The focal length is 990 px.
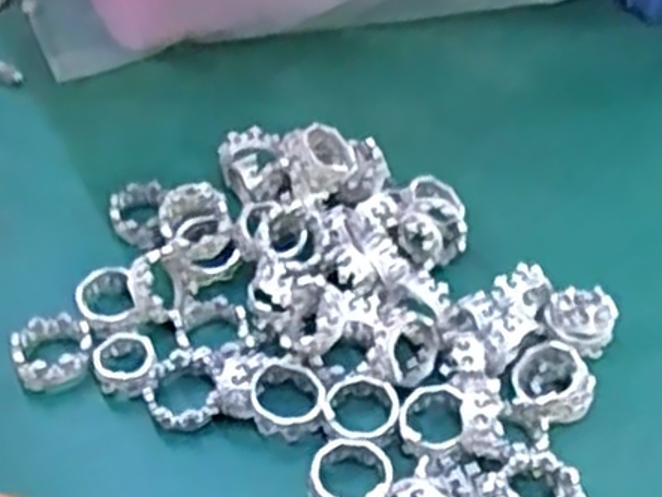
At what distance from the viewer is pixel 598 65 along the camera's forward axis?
1.689 ft

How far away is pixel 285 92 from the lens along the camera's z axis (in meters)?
0.495

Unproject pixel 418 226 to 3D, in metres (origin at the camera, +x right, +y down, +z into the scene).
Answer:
(0.036, -0.009, 0.401)

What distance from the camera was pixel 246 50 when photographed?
515mm

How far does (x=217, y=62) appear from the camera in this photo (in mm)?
508

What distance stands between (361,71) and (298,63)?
3.3 centimetres

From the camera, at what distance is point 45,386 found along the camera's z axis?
1.186 ft

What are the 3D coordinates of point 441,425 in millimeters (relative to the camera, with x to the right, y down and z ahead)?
(40, 65, 358)

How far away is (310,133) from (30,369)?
0.146 m

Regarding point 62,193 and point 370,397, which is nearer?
point 370,397

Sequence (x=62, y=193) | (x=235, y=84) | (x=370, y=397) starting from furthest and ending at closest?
(x=235, y=84) > (x=62, y=193) > (x=370, y=397)

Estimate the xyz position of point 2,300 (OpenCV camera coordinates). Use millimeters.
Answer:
(-123, 19, 377)

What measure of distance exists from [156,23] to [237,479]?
245 millimetres

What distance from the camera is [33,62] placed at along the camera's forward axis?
49.7 centimetres

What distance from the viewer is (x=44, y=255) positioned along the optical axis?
0.397 m

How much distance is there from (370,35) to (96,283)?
21.8 centimetres

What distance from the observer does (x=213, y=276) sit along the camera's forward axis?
39.7cm

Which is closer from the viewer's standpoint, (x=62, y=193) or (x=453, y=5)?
(x=62, y=193)

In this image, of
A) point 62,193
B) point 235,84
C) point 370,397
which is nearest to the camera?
point 370,397

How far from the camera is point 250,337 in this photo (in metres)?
0.371

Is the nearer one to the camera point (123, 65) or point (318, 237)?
point (318, 237)

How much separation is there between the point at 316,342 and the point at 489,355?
0.205 ft

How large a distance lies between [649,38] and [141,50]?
0.269m
